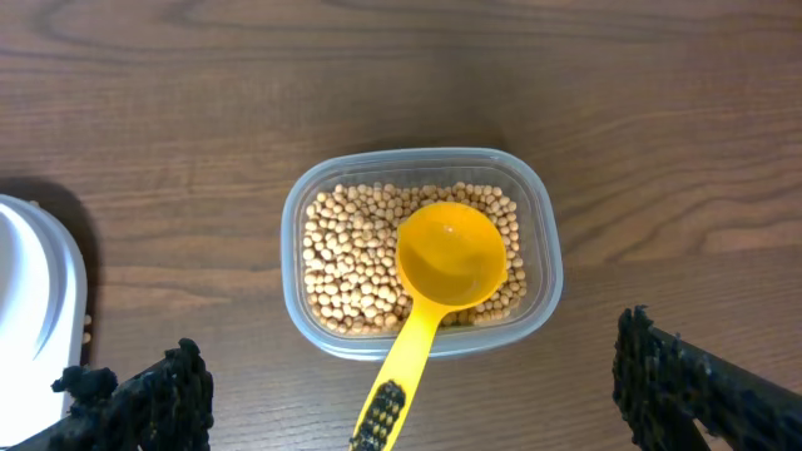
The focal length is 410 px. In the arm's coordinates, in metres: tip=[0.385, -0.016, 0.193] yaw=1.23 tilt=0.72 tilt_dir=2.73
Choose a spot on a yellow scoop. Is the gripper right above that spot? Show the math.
Yellow scoop: at (449, 254)
Going straight down, the gripper lands at: (380, 356)
Offset right in the picture ≈ 0.040 m
Offset up in the picture ≈ 0.060 m
Picture right, in the arm's axes = (cos(yaw), sin(yaw)) = (cos(1.23), sin(1.23)) = (0.334, 0.942)
Picture up, in the arm's axes = (-sin(yaw), cos(yaw)) = (-0.942, 0.334)
Move = offset right × picture right + offset up × picture up = 0.040 × (0.334, 0.942) + 0.060 × (-0.942, 0.334) = (-0.043, 0.058) m
New position = tip + move = (0.385, -0.016) + (-0.043, 0.058) = (0.342, 0.042) m
Distance to move = √((-0.043)² + 0.058²) = 0.072 m
Lined up (within 0.02 m)? 0.072 ≥ 0.02, so no
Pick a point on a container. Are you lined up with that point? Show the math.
Container: at (441, 167)
Going straight down, the gripper lands at: (380, 356)
Offset right in the picture ≈ 0.036 m
Offset up in the picture ≈ 0.115 m
Picture right, in the arm's axes = (cos(yaw), sin(yaw)) = (cos(1.23), sin(1.23)) = (0.334, 0.942)
Picture up, in the arm's axes = (-sin(yaw), cos(yaw)) = (-0.942, 0.334)
Move = offset right × picture right + offset up × picture up = 0.036 × (0.334, 0.942) + 0.115 × (-0.942, 0.334) = (-0.096, 0.072) m
New position = tip + move = (0.385, -0.016) + (-0.096, 0.072) = (0.289, 0.056) m
Distance to move = √((-0.096)² + 0.072²) = 0.120 m
Lined up (within 0.02 m)? 0.120 ≥ 0.02, so no
